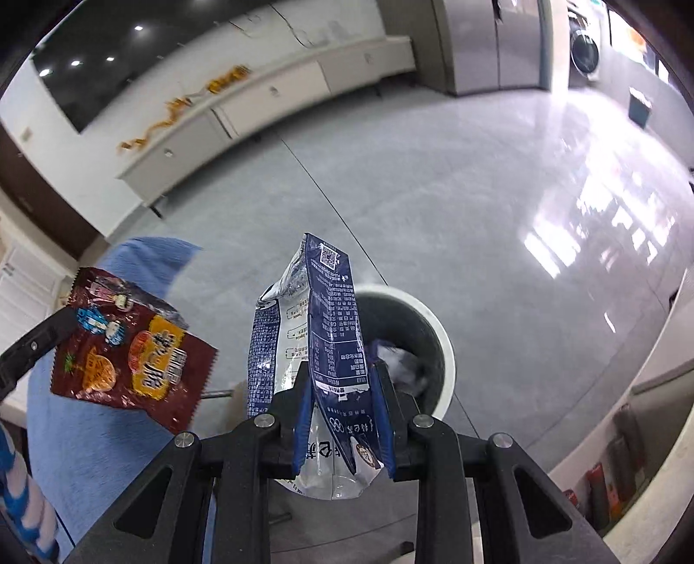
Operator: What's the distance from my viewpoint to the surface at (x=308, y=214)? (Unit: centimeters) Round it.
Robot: 88 cm or so.
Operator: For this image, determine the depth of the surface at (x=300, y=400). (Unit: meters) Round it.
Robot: About 0.09 m.
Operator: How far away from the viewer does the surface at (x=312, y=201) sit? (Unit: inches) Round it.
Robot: The surface at (x=312, y=201) sits about 36 in away.
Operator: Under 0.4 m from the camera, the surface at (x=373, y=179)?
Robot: no
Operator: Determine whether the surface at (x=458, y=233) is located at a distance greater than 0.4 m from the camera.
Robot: yes
